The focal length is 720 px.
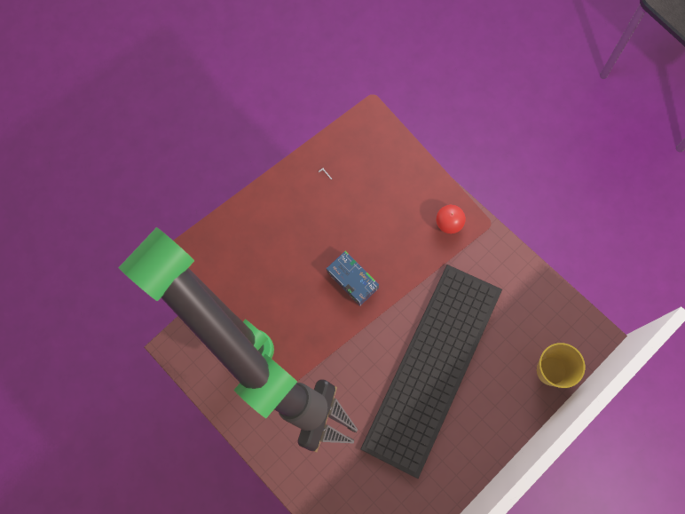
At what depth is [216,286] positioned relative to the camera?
1587 mm

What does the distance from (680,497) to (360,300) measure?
139.7 cm

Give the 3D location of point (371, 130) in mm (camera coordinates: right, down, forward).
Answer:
(67, -295, 1670)

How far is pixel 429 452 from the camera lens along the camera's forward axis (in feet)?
4.782

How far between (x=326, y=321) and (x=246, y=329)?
0.907ft

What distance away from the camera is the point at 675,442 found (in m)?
2.277

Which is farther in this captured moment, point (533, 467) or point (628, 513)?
point (628, 513)

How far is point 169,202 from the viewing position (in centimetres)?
258.6

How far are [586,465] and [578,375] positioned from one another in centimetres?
99.6

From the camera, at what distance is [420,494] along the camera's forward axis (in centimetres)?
145.0

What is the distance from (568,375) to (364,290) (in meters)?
0.455

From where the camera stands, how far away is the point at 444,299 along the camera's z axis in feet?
5.056

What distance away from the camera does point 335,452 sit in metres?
1.480

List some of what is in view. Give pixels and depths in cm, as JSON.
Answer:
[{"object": "cup", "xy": [561, 366], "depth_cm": 150.0}, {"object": "keyboard", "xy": [431, 371], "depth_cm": 150.1}, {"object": "box", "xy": [352, 278], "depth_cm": 153.8}]

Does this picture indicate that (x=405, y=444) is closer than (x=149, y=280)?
No

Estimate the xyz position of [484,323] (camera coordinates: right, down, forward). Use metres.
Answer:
(0.302, 0.141, 1.523)

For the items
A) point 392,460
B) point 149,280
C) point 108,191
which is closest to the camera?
point 149,280

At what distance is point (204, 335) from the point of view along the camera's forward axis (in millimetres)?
916
